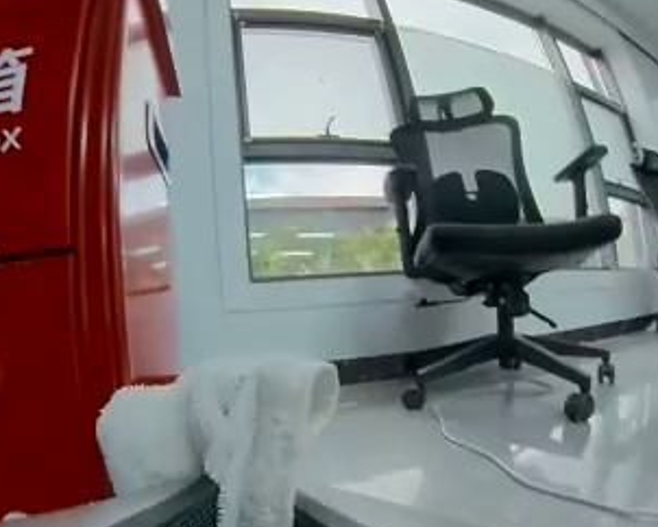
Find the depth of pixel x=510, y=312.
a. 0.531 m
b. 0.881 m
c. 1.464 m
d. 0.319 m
b. 0.881 m
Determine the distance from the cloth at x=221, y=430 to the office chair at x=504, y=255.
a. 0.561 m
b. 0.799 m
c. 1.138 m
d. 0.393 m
b. 0.799 m
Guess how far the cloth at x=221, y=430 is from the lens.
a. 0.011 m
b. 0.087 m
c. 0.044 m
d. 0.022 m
b. 0.087 m
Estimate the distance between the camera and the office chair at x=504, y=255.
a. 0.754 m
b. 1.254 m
a. 0.754 m
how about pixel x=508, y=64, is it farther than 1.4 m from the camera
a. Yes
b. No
a. Yes
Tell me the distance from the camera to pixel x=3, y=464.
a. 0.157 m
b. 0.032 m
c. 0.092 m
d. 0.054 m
c. 0.092 m
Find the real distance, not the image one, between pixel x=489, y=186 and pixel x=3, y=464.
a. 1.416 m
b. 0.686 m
a. 1.416 m
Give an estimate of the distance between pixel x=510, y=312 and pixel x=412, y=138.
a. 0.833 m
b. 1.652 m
a. 0.833 m
